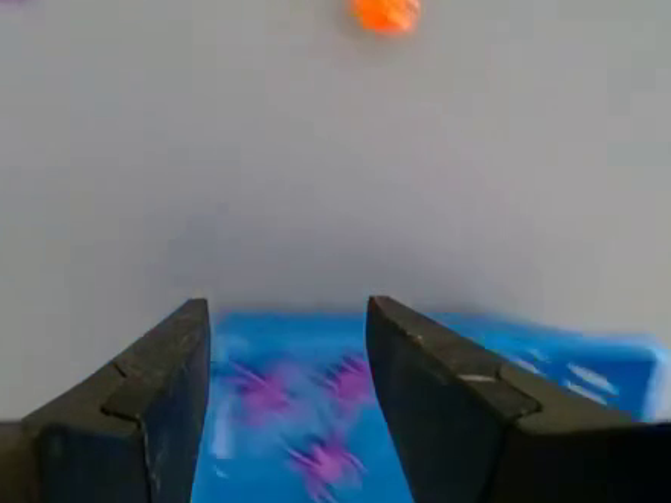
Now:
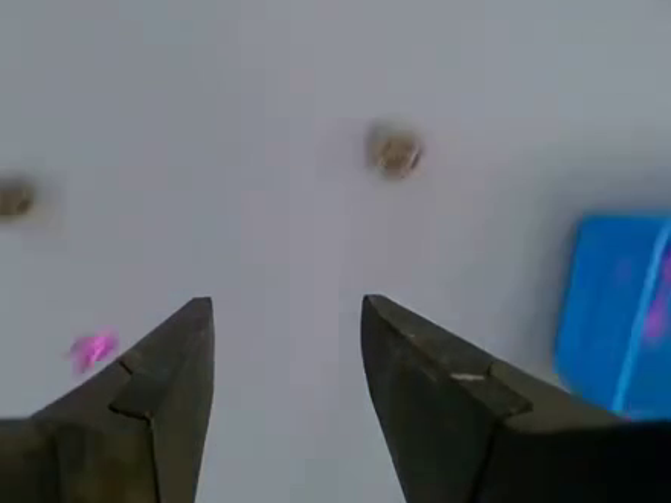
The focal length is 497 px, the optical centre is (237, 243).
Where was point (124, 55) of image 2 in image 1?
out of view
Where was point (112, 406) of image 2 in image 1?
on the gripper
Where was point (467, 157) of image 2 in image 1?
[32, 210]
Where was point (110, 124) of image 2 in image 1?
out of view
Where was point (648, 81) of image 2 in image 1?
[285, 133]
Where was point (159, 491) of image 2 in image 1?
on the gripper
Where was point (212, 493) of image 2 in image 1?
out of view
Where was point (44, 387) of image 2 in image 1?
out of view
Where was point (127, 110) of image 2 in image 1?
out of view
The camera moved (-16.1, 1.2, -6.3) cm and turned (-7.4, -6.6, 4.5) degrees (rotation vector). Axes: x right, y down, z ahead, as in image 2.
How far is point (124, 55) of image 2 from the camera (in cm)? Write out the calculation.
In image 1: out of view, so can't triangulate
Depth by eye ≈ 20.8 cm
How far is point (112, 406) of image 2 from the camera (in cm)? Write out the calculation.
In image 1: it moves with the camera, so can't triangulate
Depth by eye ≈ 6.2 cm
